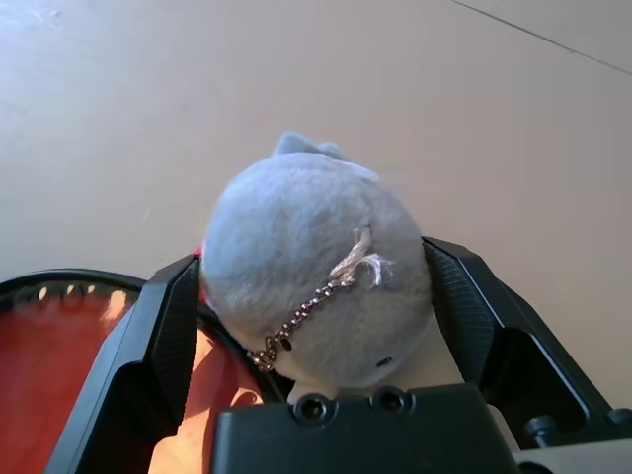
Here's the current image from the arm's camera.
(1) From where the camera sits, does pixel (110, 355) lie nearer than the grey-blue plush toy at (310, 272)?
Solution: Yes
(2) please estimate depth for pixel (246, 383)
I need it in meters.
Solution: Roughly 0.153 meters from the viewpoint.
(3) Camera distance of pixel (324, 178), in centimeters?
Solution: Maybe 11.2 centimeters.
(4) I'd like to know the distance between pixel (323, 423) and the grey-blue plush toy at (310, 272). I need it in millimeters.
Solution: Around 50 millimeters, point to point.
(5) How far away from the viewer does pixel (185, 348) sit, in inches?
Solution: About 3.9 inches from the camera.
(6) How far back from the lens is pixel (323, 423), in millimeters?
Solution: It's about 65 millimeters away.
